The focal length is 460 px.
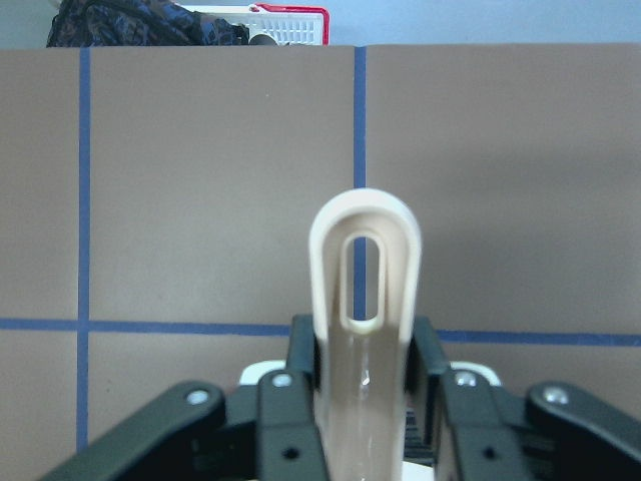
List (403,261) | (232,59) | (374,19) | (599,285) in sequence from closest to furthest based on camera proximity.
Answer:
(403,261) < (599,285) < (232,59) < (374,19)

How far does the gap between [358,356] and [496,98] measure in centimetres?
30.0

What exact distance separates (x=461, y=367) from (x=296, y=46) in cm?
34.0

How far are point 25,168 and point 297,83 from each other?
0.244 meters

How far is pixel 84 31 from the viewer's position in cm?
102.0

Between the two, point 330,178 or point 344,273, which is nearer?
point 344,273

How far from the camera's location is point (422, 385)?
0.406 feet

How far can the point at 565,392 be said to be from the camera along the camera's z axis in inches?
4.06

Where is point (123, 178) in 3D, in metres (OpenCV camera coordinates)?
(-0.170, -0.051, 0.390)

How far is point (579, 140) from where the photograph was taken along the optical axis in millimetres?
370

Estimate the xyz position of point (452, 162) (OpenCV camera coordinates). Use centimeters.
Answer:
(10.3, -6.2, 37.6)

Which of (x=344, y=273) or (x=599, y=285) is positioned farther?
(x=599, y=285)

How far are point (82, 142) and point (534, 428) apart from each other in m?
0.405

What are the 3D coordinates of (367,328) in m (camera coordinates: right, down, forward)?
(0.014, 0.029, 0.150)

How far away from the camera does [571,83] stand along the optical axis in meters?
0.372

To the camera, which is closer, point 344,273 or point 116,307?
point 344,273

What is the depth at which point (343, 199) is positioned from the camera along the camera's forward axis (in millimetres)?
130

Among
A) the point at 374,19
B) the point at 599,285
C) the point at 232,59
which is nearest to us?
the point at 599,285

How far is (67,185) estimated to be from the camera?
0.393m

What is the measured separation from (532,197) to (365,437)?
11.08 inches

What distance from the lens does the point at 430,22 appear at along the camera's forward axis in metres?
1.240

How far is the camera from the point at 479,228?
372 millimetres
